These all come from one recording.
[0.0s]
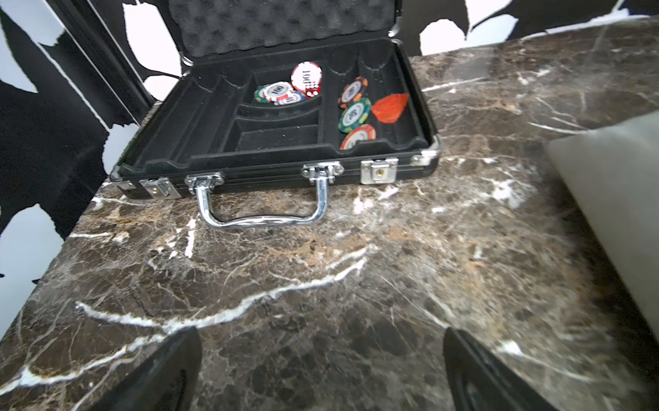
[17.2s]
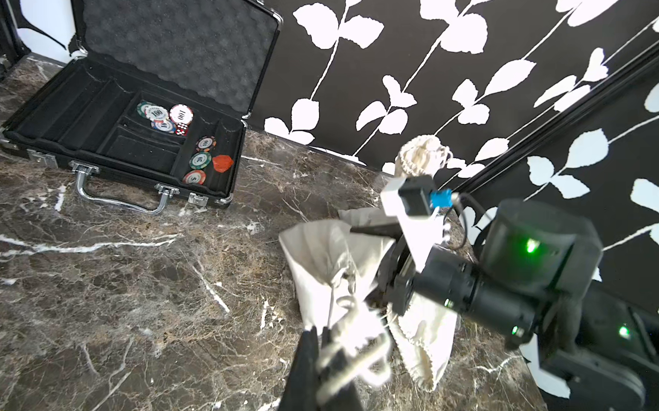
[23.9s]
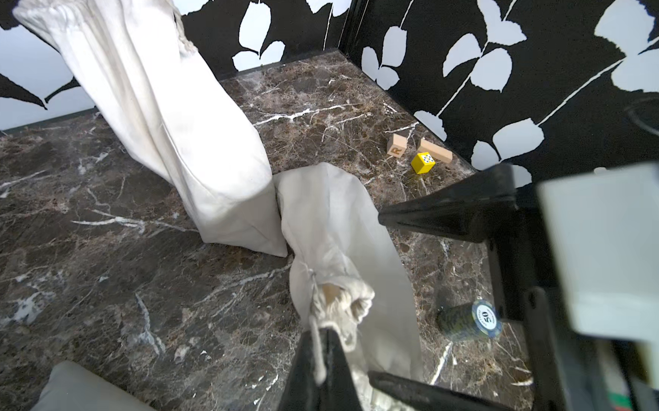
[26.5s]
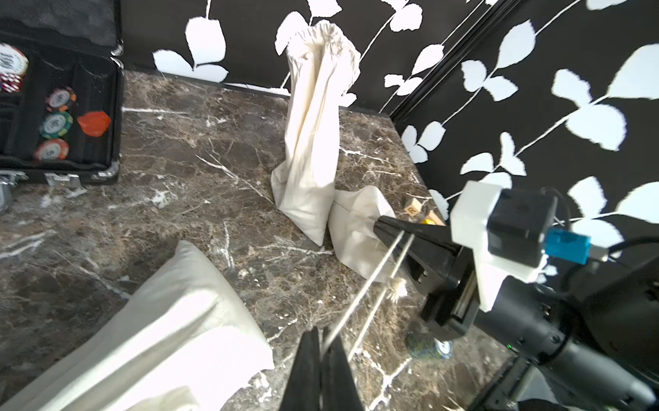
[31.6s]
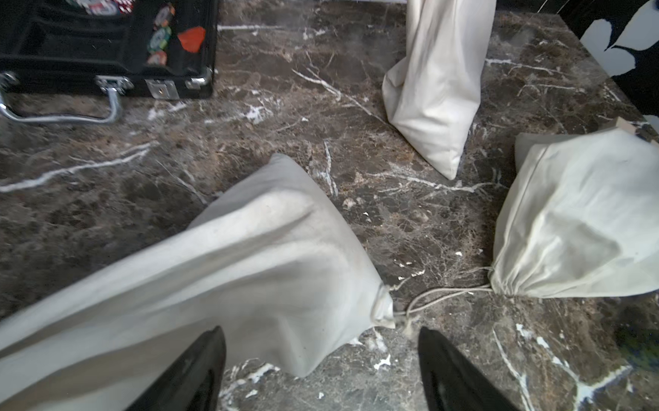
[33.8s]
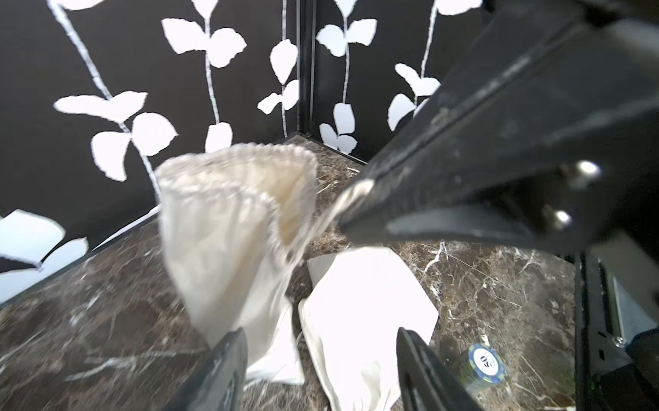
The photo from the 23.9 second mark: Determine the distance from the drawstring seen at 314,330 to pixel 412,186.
Approx. 45.5 centimetres.
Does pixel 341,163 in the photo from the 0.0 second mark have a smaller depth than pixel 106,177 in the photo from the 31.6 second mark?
Yep.
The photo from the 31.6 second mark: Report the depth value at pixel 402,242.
Approx. 29.2 centimetres.
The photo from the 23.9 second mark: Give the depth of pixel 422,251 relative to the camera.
Approx. 43.1 centimetres.
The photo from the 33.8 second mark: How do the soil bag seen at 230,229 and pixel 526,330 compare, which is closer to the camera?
The soil bag seen at 230,229.
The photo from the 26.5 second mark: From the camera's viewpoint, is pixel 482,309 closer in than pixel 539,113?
Yep.
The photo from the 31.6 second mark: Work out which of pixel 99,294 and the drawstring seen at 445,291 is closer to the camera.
Pixel 99,294.
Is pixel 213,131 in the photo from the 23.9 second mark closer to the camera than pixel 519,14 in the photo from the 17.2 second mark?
Yep.
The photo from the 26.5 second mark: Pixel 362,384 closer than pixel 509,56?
Yep.
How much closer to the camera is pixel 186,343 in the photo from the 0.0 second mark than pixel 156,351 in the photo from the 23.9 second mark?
17.9 centimetres.
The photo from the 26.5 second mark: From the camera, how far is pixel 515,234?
Approx. 13.9 centimetres.
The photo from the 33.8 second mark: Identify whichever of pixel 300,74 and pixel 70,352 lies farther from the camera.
Pixel 300,74.
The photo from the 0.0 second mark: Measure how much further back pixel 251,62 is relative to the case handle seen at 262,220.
Approx. 12.7 centimetres.
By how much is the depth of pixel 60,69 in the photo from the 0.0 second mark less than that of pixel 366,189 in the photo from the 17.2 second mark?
41.5 centimetres.
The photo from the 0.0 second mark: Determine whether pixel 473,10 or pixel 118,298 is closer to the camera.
Pixel 118,298.
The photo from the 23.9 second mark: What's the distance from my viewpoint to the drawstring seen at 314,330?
Approx. 9.1 centimetres.
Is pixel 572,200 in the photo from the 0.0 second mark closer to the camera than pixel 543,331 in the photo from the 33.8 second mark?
Yep.
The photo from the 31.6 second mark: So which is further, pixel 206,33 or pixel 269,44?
Pixel 269,44.
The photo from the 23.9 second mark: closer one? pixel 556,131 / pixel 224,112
Pixel 224,112.
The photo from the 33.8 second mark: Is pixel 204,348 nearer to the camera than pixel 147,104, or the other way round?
Pixel 204,348.
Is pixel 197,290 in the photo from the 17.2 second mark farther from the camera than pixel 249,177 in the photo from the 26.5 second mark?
Nope.
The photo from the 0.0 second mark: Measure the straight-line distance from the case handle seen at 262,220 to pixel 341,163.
Approx. 7.8 centimetres.
